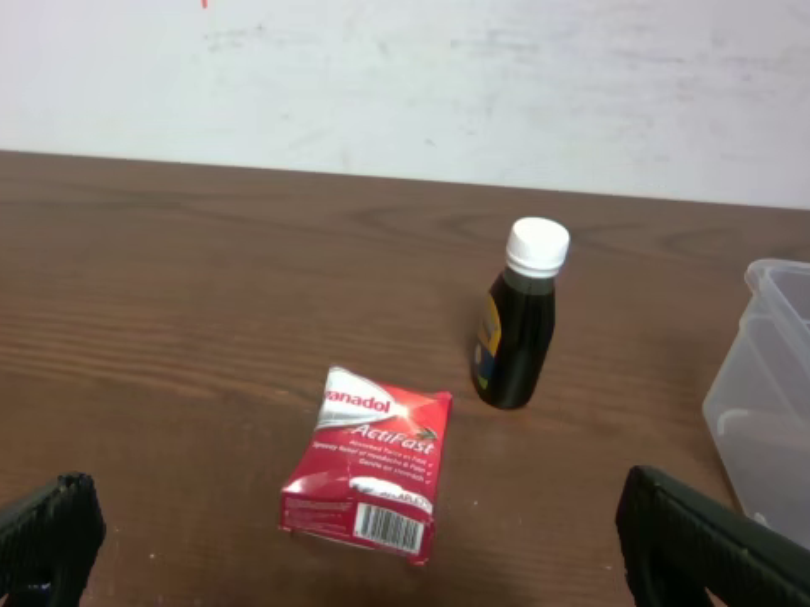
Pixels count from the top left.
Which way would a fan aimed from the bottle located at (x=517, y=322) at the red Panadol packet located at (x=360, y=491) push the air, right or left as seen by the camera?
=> left
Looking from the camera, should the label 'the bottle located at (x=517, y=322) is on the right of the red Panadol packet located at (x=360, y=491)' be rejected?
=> no
